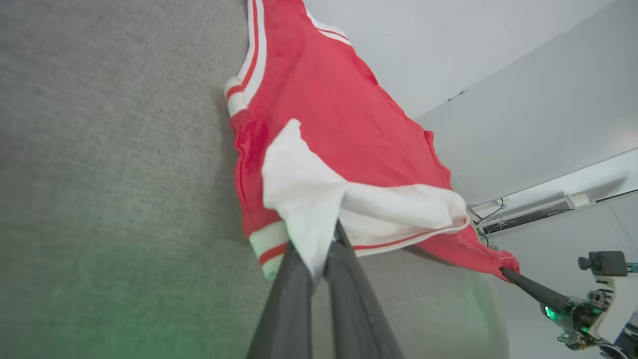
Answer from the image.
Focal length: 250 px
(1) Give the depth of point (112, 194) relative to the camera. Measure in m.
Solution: 0.099m.
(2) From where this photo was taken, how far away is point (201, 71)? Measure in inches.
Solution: 6.0in.
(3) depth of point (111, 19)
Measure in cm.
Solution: 12.7cm.
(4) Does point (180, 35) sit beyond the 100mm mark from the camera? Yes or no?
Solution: Yes.
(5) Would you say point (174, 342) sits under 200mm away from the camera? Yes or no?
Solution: Yes.
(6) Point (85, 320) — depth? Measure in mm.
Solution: 82mm.
